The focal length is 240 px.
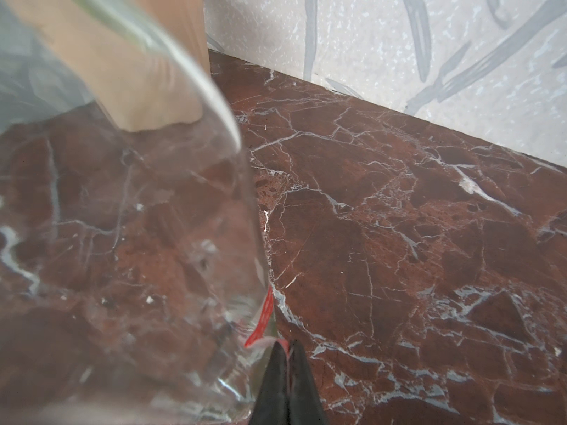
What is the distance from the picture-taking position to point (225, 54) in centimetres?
54.7

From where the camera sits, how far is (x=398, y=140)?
0.342m

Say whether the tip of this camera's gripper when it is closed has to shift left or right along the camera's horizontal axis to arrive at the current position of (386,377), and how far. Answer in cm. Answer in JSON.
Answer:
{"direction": "right", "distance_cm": 7.5}

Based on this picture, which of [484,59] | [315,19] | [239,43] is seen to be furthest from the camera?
[239,43]

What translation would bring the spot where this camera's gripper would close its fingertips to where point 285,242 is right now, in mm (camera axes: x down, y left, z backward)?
(-22, 0, -152)

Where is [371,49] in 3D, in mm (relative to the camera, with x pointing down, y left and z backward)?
(-242, -140, -381)

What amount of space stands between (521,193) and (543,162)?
7.6 cm

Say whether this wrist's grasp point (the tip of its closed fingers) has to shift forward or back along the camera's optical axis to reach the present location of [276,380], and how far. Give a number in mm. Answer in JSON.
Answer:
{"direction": "back", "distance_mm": 24}

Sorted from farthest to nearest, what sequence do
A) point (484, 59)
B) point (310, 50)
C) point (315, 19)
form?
point (310, 50), point (315, 19), point (484, 59)

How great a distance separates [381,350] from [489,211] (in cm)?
19.7

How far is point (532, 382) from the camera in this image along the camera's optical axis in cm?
17.0

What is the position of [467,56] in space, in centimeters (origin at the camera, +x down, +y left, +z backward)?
(-19.3, -24.4, -31.5)

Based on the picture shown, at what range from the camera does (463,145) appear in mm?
330

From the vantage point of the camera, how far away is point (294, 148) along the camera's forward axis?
338 mm

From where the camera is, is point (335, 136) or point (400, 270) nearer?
point (400, 270)

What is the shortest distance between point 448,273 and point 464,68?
0.273 meters

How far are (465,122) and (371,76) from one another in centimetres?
15.9

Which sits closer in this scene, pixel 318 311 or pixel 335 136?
pixel 318 311

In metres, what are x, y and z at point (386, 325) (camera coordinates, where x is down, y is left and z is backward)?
(0.087, -0.085, -0.196)

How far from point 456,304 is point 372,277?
7.1cm

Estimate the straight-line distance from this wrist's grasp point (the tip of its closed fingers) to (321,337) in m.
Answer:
0.111

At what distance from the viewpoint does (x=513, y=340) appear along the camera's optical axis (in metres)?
0.186

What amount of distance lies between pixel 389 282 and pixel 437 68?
30.7 cm

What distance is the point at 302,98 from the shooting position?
42.0 centimetres

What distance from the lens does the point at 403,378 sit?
174 mm

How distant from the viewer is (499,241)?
23.9 cm

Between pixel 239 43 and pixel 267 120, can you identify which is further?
pixel 239 43
